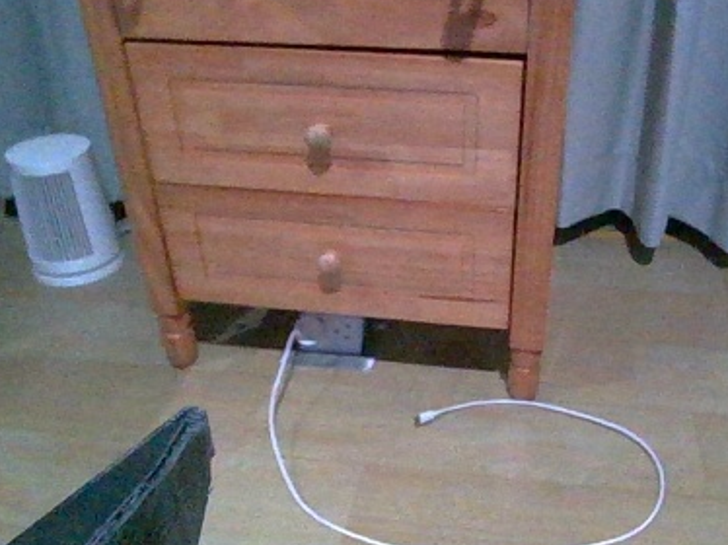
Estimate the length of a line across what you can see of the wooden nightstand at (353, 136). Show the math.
Physical span ≈ 43.6 cm
Edges: (109, 123), (560, 148)
Apparent span = √((560 - 109)² + (148 - 123)²) = 452 px
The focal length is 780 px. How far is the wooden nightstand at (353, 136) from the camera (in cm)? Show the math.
Depth = focal length · physical span / apparent span = 780 · 43.6 / 452 = 75.2 cm
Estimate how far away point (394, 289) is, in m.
0.82
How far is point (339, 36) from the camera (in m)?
0.67
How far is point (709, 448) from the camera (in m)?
0.86
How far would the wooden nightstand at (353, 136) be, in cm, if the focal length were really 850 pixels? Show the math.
Depth = focal length · physical span / apparent span = 850 · 43.6 / 452 = 82.0 cm
